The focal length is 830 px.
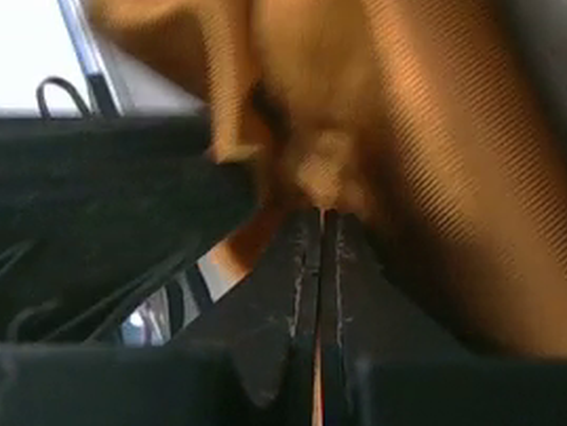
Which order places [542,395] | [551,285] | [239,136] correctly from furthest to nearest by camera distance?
[239,136] → [551,285] → [542,395]

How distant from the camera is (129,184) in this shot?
134 mm

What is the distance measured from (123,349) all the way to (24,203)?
0.320 ft

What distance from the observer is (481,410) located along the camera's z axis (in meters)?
0.03

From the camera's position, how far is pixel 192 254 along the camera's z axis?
5.70 inches

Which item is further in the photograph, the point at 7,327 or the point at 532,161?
the point at 7,327

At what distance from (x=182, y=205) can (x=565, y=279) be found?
0.07 metres

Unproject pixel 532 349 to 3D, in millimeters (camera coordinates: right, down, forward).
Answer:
(30, 16, 99)

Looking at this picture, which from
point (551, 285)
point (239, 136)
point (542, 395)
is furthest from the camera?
point (239, 136)

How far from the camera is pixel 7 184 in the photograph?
0.13 metres

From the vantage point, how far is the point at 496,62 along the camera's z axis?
0.10 m

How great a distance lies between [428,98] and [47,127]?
0.227ft

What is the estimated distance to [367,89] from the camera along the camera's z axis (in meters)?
0.11

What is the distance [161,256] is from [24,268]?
0.072 feet

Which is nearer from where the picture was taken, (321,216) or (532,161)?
(532,161)

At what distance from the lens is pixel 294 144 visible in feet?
0.42

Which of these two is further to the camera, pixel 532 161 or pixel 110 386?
pixel 532 161

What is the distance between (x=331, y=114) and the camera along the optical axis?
0.12 metres

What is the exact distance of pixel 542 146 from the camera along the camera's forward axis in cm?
9.8

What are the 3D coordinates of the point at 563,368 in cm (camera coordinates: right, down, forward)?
(1.2, 0.6, 3.5)

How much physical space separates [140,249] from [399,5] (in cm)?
6.5

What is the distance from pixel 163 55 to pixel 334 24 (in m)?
0.04

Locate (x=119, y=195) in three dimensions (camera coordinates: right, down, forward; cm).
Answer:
(-2.6, -0.3, 13.3)
